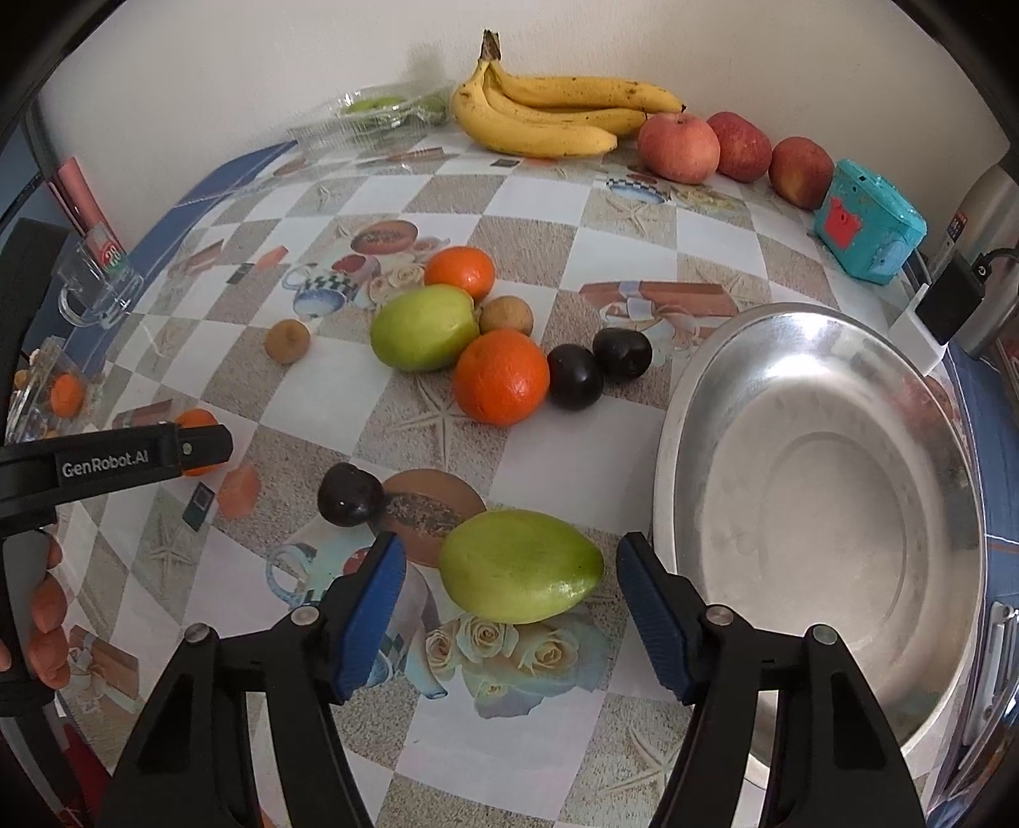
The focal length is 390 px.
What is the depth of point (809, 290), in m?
0.197
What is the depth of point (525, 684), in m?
0.122
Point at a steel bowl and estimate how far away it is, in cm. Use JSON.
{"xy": [815, 493], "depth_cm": 14.3}
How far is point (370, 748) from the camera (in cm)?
11.0
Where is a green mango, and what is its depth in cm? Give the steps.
Pixel: (507, 564)
Edges: (439, 566), (603, 566)
Size in the image = 603 − 439 = 164 px
Physical size ≈ 5.1 cm
Depth = focal length × physical size / size in the image = 390 × 5.1 / 164 = 12.1 cm
